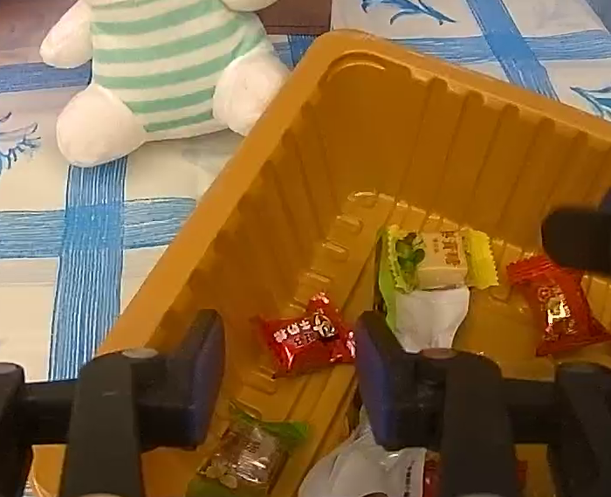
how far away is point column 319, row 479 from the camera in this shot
Its depth is about 19.8 cm.
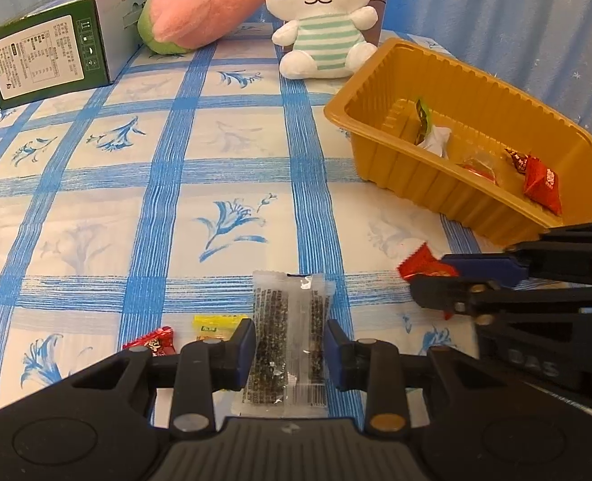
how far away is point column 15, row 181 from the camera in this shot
Its depth is about 24.4 cm.
